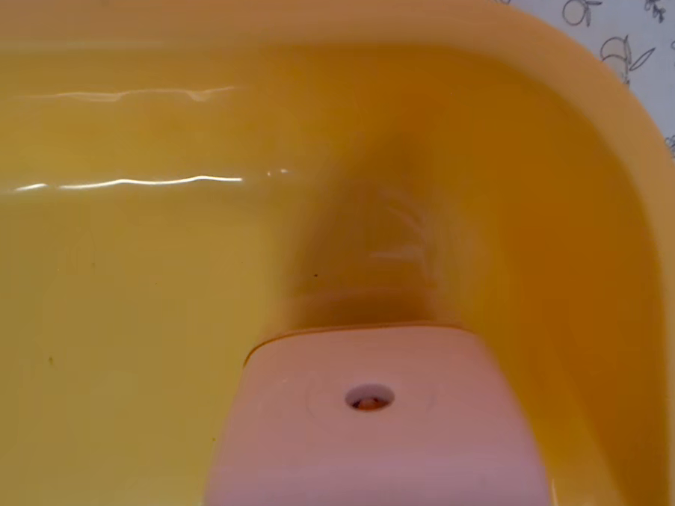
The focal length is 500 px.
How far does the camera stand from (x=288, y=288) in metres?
0.153

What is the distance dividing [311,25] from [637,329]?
0.254 feet

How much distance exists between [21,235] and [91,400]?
0.049 m

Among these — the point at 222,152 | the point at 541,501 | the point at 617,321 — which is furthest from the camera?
the point at 222,152

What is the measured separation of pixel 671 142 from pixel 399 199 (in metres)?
0.088

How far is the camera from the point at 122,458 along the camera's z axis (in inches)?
6.32

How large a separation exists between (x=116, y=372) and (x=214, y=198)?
0.190ft

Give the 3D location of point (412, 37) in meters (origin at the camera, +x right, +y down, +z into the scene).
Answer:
(0.012, -0.031, 0.078)

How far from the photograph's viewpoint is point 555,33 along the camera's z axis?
3.06 inches

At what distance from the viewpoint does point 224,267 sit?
5.99 inches

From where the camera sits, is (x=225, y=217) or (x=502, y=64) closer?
(x=502, y=64)

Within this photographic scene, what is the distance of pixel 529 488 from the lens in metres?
0.071

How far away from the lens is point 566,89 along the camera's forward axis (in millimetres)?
79

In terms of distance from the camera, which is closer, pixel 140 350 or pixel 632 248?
pixel 632 248

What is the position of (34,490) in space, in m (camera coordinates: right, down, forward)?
(-0.093, 0.069, 0.162)

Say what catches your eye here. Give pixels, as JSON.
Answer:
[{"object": "pink sharpener", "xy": [374, 482]}]

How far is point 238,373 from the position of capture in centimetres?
15.7

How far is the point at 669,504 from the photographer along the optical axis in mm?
89
